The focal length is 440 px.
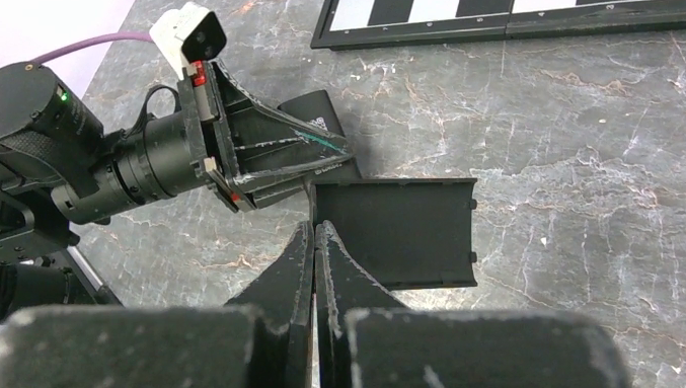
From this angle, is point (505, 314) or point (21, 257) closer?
point (505, 314)

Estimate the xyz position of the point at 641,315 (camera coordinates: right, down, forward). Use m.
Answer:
(0.144, 0.058, 0.219)

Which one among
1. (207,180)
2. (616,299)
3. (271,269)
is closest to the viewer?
(271,269)

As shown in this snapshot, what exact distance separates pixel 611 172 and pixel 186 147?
253 mm

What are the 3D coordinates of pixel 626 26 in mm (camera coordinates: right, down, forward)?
(154, -91, 242)

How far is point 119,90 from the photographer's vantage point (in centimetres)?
56.0

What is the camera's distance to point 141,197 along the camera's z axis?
11.62 inches

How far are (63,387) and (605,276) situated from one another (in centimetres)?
25.4

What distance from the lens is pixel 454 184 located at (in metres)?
0.164

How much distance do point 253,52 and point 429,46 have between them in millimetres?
191

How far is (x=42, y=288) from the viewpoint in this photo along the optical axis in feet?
1.413

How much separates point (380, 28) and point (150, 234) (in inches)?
11.72

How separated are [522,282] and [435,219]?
11.8 centimetres

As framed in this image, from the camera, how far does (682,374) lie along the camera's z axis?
20.6 centimetres

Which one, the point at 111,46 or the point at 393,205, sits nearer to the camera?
the point at 393,205

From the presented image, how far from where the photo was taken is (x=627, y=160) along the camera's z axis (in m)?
0.240

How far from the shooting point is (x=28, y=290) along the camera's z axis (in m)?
0.419

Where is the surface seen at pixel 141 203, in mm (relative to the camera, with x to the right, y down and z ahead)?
(-142, 6, 300)

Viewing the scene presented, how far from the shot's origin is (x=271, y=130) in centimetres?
29.9

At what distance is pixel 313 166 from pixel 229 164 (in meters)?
0.055

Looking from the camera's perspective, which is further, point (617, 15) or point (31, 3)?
point (31, 3)

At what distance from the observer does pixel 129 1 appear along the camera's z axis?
626 mm

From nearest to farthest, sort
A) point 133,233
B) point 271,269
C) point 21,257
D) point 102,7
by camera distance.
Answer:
point 271,269 → point 21,257 → point 133,233 → point 102,7
